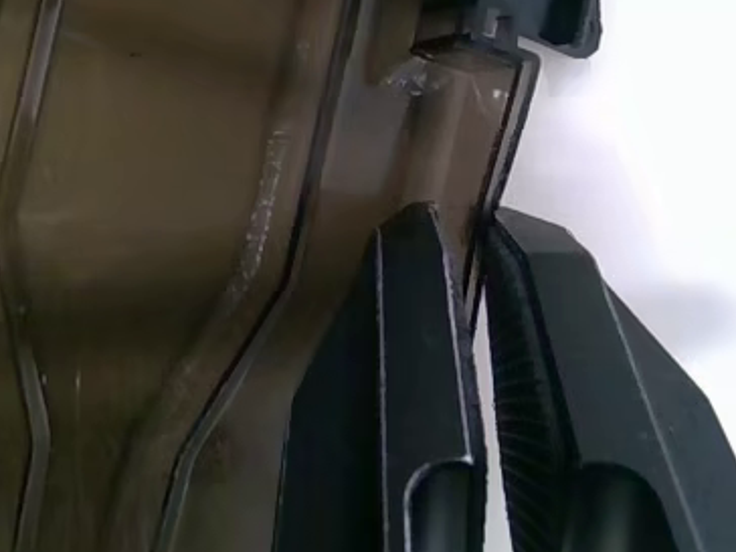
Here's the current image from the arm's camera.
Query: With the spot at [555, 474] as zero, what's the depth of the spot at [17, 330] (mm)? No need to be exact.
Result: 23 millimetres.
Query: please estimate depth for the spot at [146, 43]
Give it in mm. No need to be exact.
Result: 87 millimetres.
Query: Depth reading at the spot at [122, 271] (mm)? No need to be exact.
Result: 90 millimetres.
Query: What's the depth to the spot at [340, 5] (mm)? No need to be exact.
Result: 95 millimetres.
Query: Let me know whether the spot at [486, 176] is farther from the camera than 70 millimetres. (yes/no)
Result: Yes.
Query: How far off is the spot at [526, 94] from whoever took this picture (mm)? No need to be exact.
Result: 105 millimetres.
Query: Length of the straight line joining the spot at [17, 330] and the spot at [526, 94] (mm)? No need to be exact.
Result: 69 millimetres.
